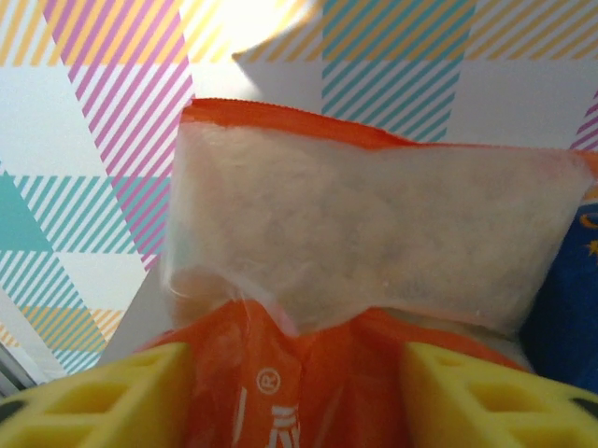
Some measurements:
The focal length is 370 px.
Prompt: How far apart are the surface at (422,45) and the orange bag near (374,225) in real space, point to point?
(A) 76 mm
(B) 37 mm
(C) 18 mm
(D) 155 mm
Response: (D) 155 mm

Prompt: Which sits in front relative to the camera, the surface at (422,45) or the orange bag near (374,225)?
(A) the surface at (422,45)
(B) the orange bag near (374,225)
Response: (B) the orange bag near (374,225)

Prompt: How far away from the viewer does the surface at (291,25) sit?
(A) 220 mm
(B) 1035 mm
(C) 102 mm
(D) 478 mm
Response: (A) 220 mm

Prompt: Measure the surface at (430,398) to the surface at (194,48), straight line.
(A) 404 mm
(B) 136 mm
(C) 696 mm
(D) 235 mm
Response: (D) 235 mm

Prompt: Of the surface at (335,66) and the surface at (430,398), which is a longer way from the camera?
(A) the surface at (335,66)
(B) the surface at (430,398)
Response: (A) the surface at (335,66)

Prompt: What is the depth value of the surface at (194,48)?
(A) 117 mm
(B) 232 mm
Response: (B) 232 mm

